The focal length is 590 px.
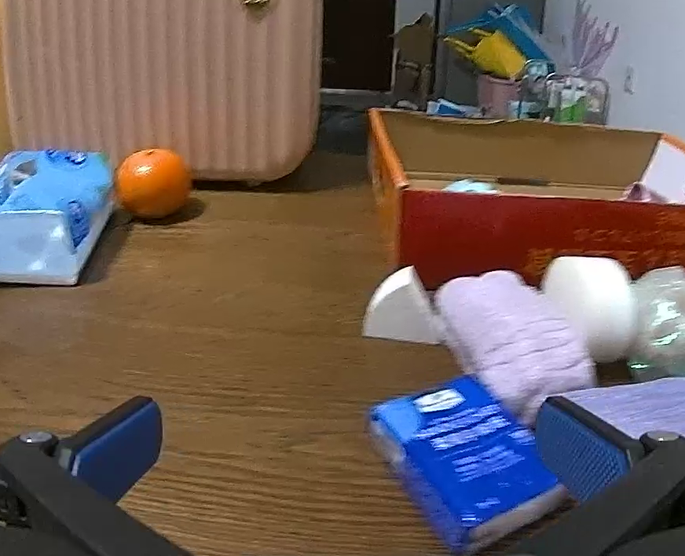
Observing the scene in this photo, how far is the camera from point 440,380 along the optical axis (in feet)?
1.00

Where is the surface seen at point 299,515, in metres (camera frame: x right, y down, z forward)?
(-0.017, 0.096, 0.223)

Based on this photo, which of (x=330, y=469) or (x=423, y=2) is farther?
(x=423, y=2)

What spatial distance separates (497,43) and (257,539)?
2.65 meters

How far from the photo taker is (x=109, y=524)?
70mm

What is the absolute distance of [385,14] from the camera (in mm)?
4448

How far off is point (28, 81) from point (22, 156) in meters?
0.11

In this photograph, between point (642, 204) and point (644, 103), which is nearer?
point (642, 204)

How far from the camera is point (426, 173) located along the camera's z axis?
0.58 meters

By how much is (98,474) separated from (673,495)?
104 millimetres

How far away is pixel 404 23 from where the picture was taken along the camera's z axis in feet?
14.75

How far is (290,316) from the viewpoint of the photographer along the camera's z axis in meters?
0.35

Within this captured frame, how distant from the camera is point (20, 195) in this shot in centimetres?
35.9

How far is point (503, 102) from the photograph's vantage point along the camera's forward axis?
2.54 meters

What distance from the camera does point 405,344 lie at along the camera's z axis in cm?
33.2

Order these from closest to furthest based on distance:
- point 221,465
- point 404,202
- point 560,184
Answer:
point 221,465 → point 404,202 → point 560,184

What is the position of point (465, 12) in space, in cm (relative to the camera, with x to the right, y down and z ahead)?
(63.1, -136.1, 276.5)

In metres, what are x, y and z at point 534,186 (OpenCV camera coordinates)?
(0.198, -0.094, 0.579)

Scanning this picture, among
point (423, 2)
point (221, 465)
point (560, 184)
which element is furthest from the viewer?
point (423, 2)

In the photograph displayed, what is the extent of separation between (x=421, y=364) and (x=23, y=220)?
0.27 meters

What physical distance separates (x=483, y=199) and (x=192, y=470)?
0.753ft

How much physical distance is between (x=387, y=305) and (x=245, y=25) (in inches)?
11.18

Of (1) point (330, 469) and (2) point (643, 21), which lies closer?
(1) point (330, 469)
